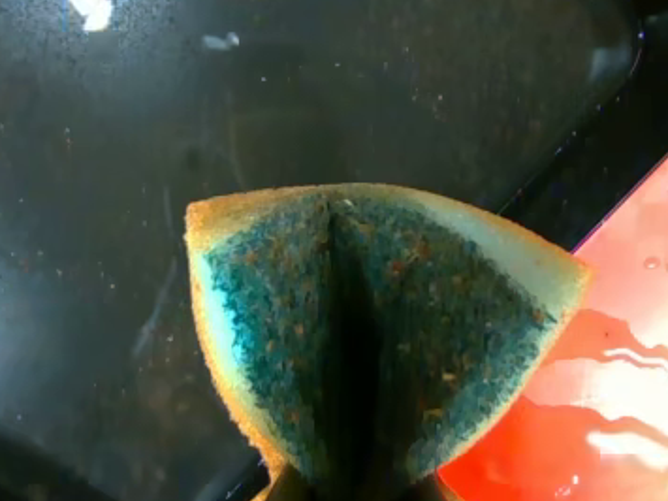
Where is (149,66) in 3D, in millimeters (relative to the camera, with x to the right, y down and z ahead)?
(-52, -52, 176)

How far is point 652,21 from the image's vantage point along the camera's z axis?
0.600 feet

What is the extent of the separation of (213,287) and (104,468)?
166 mm

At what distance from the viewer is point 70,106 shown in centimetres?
17.6

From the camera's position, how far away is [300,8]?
17.6 centimetres

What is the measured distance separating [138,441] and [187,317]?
0.156ft

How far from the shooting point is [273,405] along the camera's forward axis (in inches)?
2.84

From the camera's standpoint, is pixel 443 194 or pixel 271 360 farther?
pixel 443 194

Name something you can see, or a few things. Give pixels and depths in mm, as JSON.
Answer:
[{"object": "black tray", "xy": [40, 194], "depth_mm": 181}]

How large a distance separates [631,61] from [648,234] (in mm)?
60

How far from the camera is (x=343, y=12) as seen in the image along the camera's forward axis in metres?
0.178

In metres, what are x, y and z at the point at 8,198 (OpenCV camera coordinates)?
(-0.094, -0.015, 0.181)

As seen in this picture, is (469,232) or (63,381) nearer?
(469,232)

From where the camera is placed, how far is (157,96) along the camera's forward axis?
0.584 feet

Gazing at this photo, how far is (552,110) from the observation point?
0.193 metres

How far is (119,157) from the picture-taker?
181 millimetres

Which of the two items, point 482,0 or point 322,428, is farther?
point 482,0
